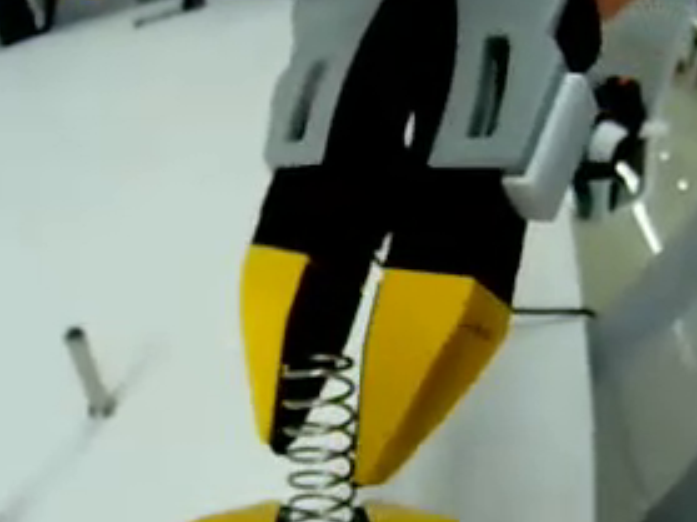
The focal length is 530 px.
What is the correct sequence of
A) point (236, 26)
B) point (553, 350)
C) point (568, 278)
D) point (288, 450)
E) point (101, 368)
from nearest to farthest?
point (288, 450) → point (101, 368) → point (553, 350) → point (568, 278) → point (236, 26)

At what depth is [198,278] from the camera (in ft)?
1.188

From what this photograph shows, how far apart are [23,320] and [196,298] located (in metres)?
0.123

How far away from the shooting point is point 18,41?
119.8 cm

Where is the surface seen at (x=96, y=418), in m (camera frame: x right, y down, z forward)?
(-0.135, 0.086, 0.255)

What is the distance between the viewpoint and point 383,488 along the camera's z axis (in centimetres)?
23.9

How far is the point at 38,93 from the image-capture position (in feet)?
2.312

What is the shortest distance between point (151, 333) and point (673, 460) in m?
0.324

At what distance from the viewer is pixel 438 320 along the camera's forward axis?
0.100 meters

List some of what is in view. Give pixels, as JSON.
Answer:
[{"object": "steel coil spring", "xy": [316, 455]}]

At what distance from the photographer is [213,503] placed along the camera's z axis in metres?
0.225

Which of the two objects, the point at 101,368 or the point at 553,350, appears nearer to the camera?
the point at 101,368

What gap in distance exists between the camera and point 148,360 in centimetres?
29.4

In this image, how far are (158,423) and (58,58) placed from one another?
3.053 feet

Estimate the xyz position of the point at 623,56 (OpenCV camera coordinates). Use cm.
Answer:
(64.5, -46.9, 104.9)

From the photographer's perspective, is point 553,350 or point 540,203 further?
point 553,350

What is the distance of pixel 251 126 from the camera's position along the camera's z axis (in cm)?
59.9

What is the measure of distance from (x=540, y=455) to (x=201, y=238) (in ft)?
0.949
